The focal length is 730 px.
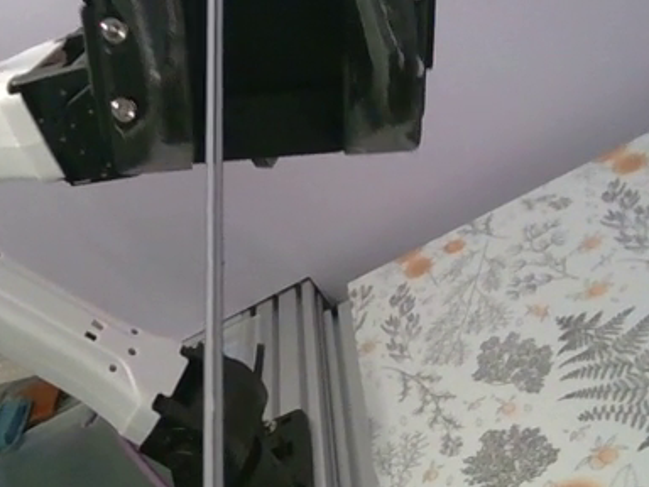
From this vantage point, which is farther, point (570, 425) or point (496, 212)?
point (496, 212)

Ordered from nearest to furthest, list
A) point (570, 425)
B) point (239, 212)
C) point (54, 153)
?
1. point (54, 153)
2. point (570, 425)
3. point (239, 212)

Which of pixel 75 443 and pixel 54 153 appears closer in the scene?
pixel 54 153

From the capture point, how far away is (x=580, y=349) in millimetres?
550

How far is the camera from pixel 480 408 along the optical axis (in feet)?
1.804

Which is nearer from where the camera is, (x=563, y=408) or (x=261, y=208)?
(x=563, y=408)

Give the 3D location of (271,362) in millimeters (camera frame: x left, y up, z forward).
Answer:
(56, -121, 732)

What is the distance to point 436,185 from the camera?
770 mm

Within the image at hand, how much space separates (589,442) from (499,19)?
0.387 metres

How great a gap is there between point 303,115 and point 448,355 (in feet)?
1.403

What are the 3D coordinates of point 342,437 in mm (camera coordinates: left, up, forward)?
(-12, -159, 598)

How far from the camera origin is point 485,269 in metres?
0.677

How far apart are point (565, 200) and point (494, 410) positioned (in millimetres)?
241

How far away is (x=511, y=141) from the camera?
2.460ft

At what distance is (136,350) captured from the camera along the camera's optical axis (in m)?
0.473

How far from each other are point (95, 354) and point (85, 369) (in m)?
0.012

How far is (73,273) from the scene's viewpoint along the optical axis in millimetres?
799

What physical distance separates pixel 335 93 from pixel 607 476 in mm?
345

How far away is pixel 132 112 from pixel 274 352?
22.23 inches

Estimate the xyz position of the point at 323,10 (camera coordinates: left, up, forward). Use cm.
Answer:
(0.1, 6.4, 20.7)

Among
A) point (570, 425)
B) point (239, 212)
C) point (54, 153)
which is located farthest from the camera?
point (239, 212)

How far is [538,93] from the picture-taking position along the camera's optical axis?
72.8cm

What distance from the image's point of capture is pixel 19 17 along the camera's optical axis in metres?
0.646
